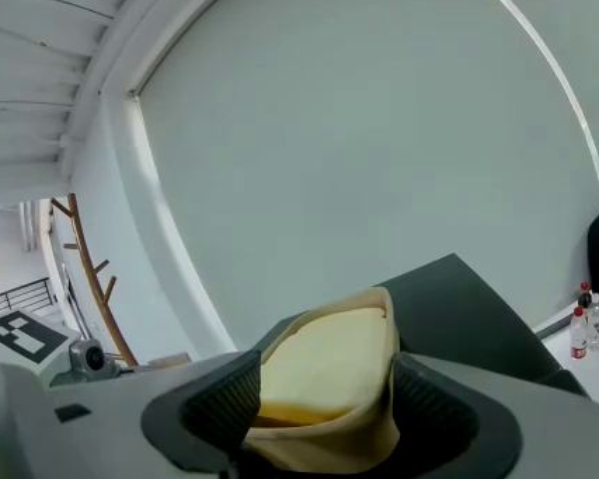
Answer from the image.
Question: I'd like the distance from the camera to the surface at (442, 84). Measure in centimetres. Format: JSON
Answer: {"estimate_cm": 49.9}

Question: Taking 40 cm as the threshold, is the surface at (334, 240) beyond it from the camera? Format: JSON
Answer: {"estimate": true}

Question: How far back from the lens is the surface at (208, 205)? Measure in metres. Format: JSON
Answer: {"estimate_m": 0.945}

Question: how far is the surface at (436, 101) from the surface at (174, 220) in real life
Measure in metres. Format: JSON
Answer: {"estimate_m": 1.245}

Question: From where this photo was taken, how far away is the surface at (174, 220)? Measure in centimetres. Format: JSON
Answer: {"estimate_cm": 105.8}

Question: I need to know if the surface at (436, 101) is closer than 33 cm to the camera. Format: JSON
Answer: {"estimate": false}

